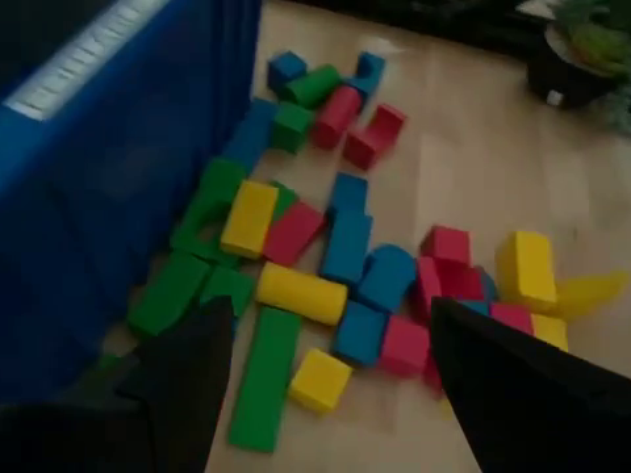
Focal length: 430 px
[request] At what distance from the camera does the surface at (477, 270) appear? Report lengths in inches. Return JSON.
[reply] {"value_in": 13.1}
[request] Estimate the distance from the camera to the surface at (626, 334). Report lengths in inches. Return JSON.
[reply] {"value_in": 14.0}
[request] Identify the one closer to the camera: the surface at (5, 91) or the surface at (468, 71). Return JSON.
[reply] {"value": "surface at (5, 91)"}
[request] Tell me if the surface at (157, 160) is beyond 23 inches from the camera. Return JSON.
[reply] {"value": false}
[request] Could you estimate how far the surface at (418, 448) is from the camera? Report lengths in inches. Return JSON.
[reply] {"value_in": 11.1}
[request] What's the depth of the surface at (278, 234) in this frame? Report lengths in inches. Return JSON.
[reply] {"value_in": 13.0}
